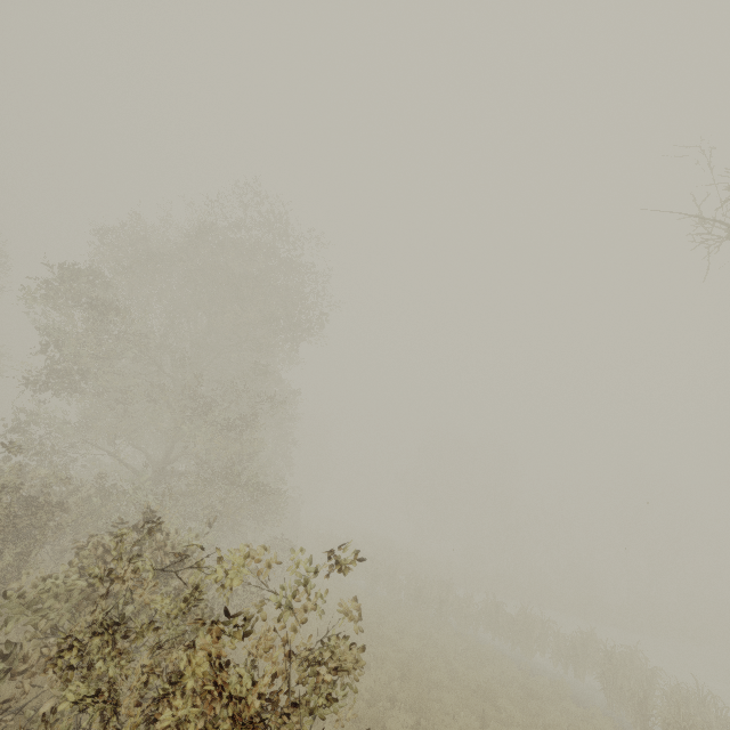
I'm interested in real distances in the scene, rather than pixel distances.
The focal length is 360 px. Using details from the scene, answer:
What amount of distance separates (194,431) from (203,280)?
685 cm

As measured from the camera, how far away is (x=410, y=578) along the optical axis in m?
21.4

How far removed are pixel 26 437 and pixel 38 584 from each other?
12.1 metres

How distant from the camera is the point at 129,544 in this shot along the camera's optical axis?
6871mm

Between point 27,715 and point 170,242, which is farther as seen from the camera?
point 170,242

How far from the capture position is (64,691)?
3033 millimetres

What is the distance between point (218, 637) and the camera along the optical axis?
8.22ft

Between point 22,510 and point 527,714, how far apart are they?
47.4ft

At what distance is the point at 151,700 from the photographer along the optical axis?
143 inches

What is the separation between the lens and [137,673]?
120 inches

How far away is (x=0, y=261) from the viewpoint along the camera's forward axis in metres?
24.3

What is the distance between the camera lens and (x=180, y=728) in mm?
2877

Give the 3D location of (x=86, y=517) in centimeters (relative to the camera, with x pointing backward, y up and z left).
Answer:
(-1309, -546, 1000)

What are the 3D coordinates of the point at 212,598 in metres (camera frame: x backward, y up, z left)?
(-10.16, -6.49, 4.24)

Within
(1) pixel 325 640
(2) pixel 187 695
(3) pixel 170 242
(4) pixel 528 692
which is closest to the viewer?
(2) pixel 187 695

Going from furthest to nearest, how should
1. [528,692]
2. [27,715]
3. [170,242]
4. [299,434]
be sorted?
[299,434]
[170,242]
[528,692]
[27,715]

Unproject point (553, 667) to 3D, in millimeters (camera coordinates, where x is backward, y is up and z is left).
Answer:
(-16375, -13586, -8469)

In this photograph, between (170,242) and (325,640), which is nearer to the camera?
(325,640)

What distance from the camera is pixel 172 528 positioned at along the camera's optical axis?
1220 centimetres

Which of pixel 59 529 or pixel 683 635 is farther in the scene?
pixel 683 635
